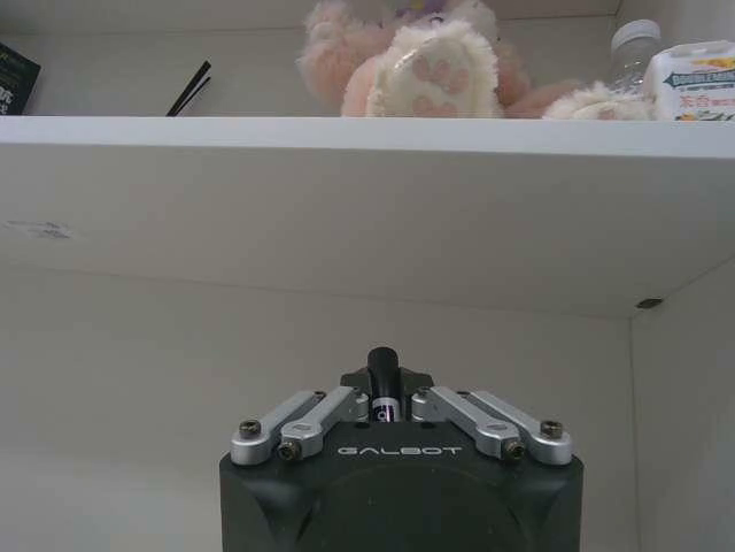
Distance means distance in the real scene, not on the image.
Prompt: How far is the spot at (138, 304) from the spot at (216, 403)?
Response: 5 inches

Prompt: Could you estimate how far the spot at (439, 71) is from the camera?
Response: 8 inches

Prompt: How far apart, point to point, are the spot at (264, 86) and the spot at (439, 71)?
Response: 12 inches

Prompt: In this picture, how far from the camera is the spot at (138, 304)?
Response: 17 inches

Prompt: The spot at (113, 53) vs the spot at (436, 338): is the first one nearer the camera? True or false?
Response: false

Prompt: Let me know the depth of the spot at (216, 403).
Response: 15 inches

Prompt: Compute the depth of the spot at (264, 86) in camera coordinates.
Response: 18 inches

